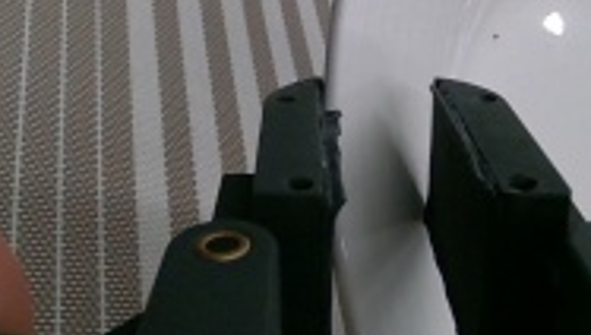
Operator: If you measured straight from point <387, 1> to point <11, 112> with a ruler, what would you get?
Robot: 15.3 centimetres
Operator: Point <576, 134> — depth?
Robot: 17.7 centimetres
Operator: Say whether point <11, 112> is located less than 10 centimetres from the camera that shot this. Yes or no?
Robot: no
